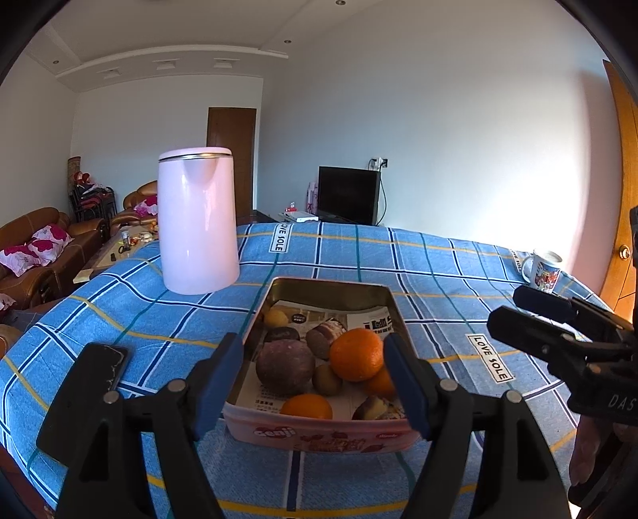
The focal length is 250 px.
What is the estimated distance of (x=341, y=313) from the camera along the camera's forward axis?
319 mm

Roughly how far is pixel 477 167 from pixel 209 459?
159.1 cm

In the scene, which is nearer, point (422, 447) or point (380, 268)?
point (422, 447)

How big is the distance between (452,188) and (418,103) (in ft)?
2.18

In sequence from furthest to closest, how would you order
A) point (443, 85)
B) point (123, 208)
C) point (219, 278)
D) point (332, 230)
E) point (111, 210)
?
point (123, 208) > point (111, 210) > point (443, 85) > point (332, 230) > point (219, 278)

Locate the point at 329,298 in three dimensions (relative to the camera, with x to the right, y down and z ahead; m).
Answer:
(0.023, 0.033, 0.320)

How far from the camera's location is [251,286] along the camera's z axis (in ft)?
1.24

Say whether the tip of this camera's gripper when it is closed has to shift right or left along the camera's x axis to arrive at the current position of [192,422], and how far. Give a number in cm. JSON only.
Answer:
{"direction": "left", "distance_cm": 3.7}

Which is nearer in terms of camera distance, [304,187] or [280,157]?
[304,187]

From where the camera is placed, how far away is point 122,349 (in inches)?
7.83

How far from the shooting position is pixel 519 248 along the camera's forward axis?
959mm

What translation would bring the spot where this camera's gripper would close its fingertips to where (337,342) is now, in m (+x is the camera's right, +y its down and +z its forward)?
(0.021, 0.022, 0.064)

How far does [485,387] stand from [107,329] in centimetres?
44.9

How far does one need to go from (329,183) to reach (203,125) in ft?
9.46

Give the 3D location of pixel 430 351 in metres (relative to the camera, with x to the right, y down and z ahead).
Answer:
(0.138, 0.092, 0.252)

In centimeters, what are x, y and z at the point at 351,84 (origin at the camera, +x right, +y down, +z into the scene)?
(37.0, -175.3, 174.9)

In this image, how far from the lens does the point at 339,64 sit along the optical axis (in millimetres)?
1784

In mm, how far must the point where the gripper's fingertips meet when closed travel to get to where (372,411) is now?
79

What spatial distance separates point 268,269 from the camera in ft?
1.43

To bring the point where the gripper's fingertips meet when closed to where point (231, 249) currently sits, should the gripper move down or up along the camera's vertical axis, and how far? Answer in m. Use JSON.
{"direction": "up", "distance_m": 0.072}

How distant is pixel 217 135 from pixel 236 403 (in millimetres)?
4482

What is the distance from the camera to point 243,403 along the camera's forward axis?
0.590 ft

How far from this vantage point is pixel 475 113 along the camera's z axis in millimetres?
957

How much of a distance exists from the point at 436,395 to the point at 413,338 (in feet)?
0.75

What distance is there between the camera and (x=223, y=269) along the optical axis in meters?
0.36

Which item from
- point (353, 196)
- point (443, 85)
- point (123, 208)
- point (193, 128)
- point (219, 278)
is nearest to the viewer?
point (219, 278)

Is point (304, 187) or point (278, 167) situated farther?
point (278, 167)
